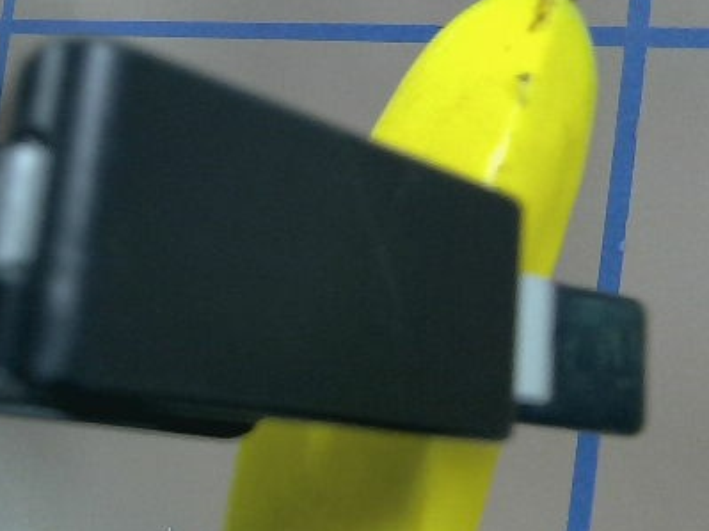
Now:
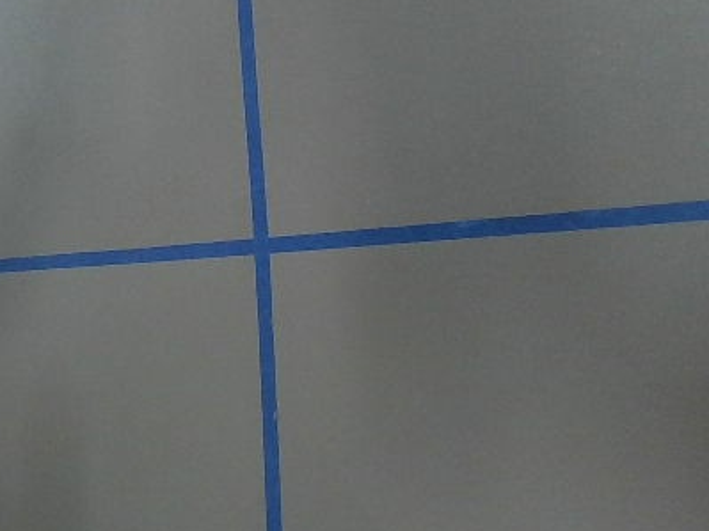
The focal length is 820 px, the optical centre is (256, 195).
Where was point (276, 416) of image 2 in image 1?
[622, 247]
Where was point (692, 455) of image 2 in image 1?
out of view
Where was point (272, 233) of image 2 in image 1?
[657, 22]
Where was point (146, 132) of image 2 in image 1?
out of view
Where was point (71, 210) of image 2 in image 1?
out of view
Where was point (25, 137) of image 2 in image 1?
out of view
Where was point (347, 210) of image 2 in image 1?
out of view
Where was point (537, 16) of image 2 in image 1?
out of view
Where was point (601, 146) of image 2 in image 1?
out of view
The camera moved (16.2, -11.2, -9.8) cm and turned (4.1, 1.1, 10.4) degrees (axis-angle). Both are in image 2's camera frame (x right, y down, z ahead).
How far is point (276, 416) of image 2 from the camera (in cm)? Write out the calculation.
In image 1: (622, 247)
Lens distortion: small
With the camera's turn undone = (622, 247) rotated by (-4.1, -1.1, -10.4) degrees = (613, 240)
Parallax in x = 613 - 276 = 337 px
Pixels from centre = 613 - 256 = 357 px
Depth = (focal length · move right - pixels from centre · move ahead) / parallax = (820 · 16.2 - 357 · (-9.8)) / 337 = (13284 - (-3498.6)) / 337 = 16782.6 / 337 = 49.8 cm
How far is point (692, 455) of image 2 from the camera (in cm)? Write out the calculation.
In image 1: out of view, so can't triangulate
Estimated depth ≈ 40.5 cm
